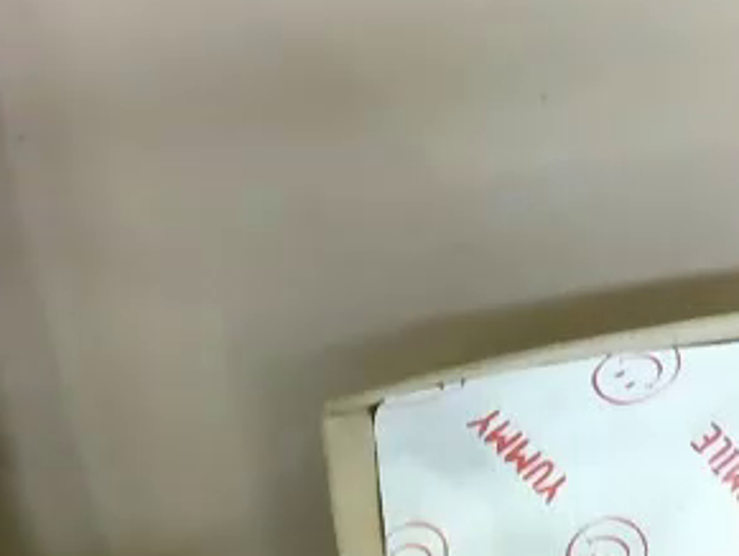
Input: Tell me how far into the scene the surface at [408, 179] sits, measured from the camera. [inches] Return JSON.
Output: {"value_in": 7.1}
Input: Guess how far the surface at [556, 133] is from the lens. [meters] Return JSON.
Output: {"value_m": 0.179}
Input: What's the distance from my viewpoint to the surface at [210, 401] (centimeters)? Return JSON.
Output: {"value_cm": 18.7}
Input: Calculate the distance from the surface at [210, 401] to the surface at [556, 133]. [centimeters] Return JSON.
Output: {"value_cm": 8.8}
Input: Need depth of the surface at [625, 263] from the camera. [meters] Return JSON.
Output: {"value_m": 0.182}
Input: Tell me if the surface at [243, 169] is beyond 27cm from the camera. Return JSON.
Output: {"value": false}
